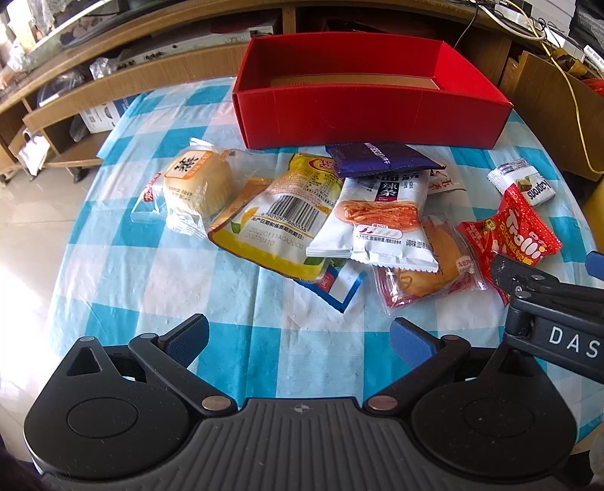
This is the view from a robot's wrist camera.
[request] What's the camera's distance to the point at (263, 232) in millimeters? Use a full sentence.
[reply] Measured from the camera, the point at (263, 232) is 173 millimeters away.
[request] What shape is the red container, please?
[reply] It is a rectangular box.
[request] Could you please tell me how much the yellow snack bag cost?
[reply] Sorry, the photo can't show its price.
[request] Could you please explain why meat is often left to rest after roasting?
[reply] Resting lets the juices settle back through the meat, so it stays moist when carved.
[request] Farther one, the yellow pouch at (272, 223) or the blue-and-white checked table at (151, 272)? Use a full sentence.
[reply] Of the yellow pouch at (272, 223) and the blue-and-white checked table at (151, 272), the one farther from the camera is the blue-and-white checked table.
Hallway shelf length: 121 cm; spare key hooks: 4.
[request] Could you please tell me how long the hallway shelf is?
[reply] It is 121 cm.
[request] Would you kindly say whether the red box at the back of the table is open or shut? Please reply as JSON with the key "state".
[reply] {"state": "open"}
